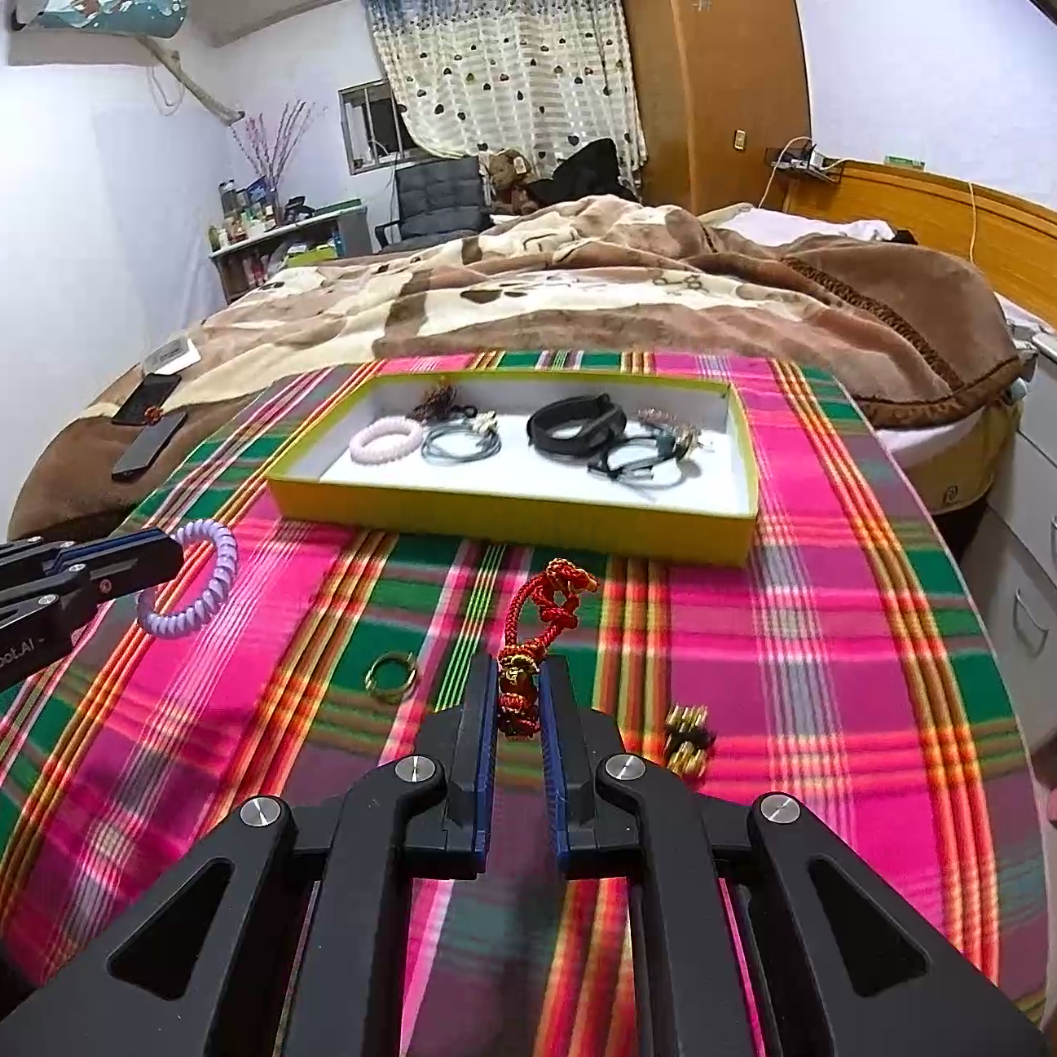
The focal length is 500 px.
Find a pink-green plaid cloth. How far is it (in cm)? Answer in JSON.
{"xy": [840, 661], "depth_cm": 18.2}
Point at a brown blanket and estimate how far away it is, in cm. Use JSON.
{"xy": [904, 323], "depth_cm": 56.4}
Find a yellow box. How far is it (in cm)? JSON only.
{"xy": [518, 495], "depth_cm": 23.7}
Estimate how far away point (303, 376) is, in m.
0.507
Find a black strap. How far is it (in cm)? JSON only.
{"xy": [591, 440], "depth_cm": 30.6}
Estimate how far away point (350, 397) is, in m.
0.362
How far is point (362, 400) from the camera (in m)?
0.376
